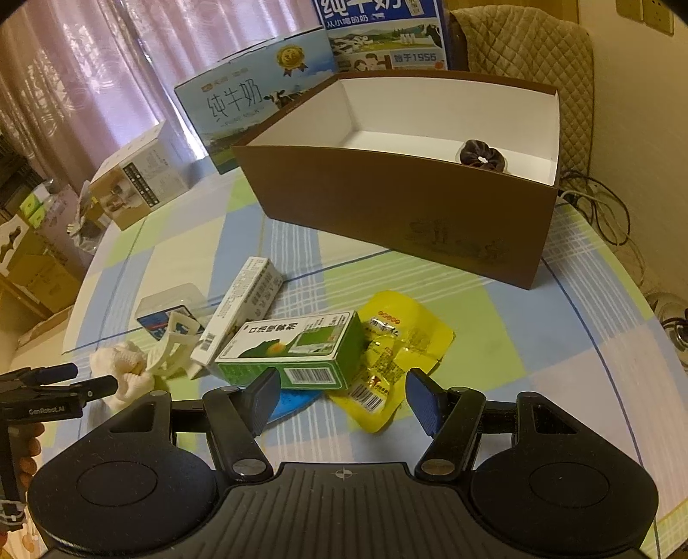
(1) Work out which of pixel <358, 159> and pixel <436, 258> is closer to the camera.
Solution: pixel <358, 159>
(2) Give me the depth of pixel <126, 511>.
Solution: 3.7 cm
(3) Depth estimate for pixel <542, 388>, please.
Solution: 21.3 cm
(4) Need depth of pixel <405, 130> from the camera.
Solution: 46.8 cm
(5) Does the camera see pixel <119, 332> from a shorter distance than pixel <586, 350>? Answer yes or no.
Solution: no
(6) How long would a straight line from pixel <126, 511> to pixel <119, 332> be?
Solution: 45.1 cm
